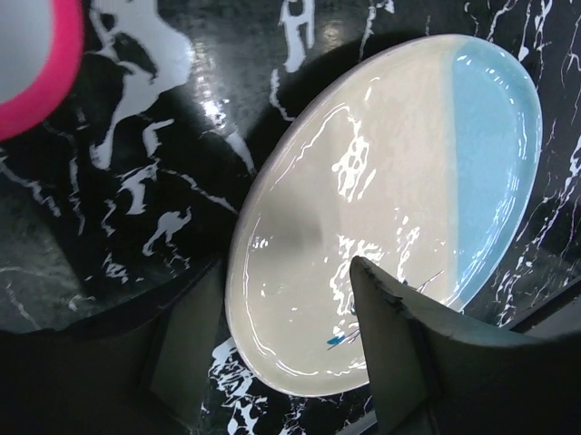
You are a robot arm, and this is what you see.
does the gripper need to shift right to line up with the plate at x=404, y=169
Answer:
Yes
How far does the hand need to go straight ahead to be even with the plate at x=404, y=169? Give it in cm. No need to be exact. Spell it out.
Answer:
Five centimetres
